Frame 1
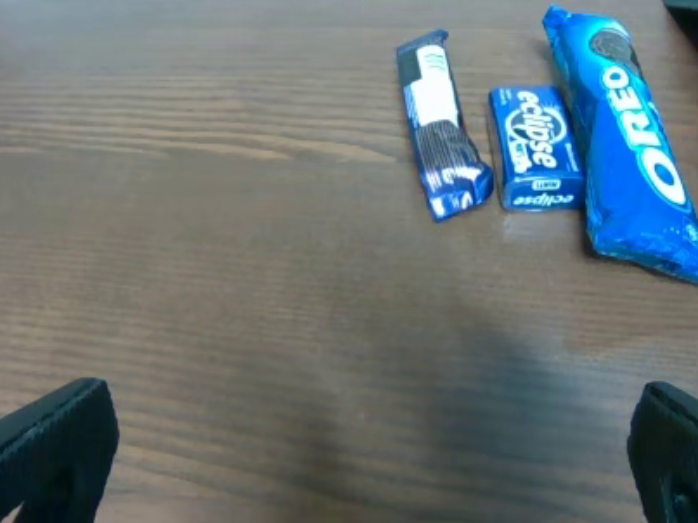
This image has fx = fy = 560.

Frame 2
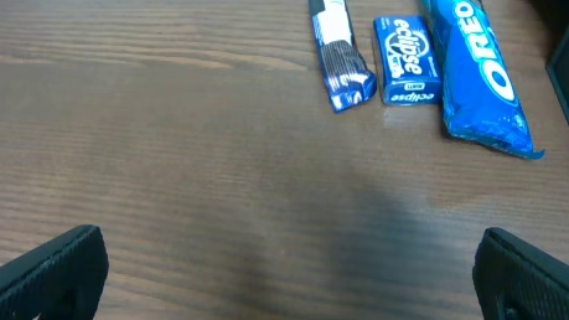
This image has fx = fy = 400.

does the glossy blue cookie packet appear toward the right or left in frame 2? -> Right.
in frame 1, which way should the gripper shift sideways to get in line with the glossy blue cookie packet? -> Right.
